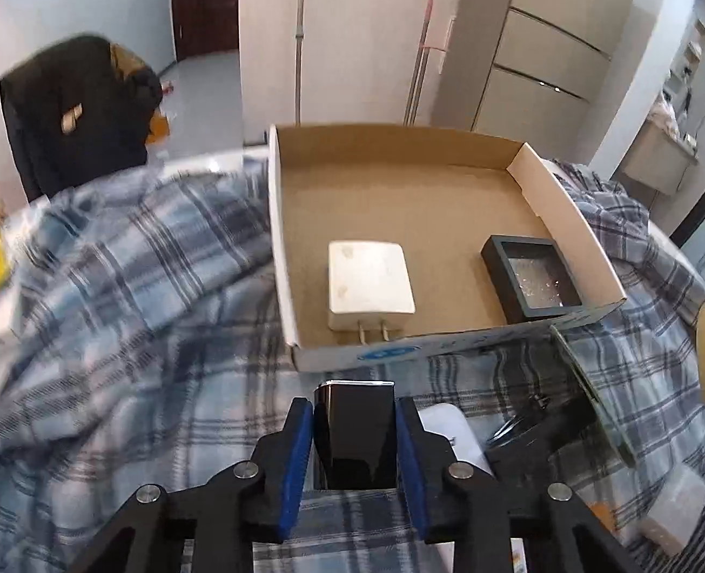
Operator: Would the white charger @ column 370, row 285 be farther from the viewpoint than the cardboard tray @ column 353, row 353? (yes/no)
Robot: Yes.
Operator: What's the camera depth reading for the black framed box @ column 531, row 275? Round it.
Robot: 23 cm.
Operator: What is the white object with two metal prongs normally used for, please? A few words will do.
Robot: Charging or powering devices
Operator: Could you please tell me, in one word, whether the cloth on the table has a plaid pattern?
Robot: Yes
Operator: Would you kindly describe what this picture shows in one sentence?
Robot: A gripper with blue-lined jaws is at a glossy black block above a plaid cloth, in front of an open cardboard box holding a white plug adapter and a small black-framed box.
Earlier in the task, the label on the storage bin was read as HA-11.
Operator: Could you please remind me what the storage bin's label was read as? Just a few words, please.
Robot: HA-11
